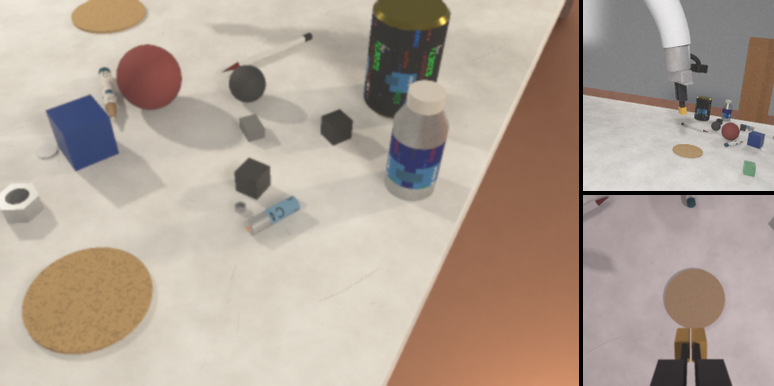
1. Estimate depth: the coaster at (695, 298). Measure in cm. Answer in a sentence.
It's roughly 23.7 centimetres from the lens.
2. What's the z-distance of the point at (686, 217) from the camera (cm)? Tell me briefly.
Roughly 24.5 centimetres from the viewpoint.
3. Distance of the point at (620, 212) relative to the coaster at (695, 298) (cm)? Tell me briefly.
Looks like 18.4 centimetres.
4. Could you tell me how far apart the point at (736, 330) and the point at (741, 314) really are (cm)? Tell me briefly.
Roughly 2.7 centimetres in a straight line.
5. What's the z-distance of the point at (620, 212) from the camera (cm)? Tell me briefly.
About 25.3 centimetres from the camera.
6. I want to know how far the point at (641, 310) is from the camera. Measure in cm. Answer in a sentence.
The depth is 24.7 centimetres.
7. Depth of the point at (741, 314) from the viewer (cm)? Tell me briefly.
About 23.4 centimetres.
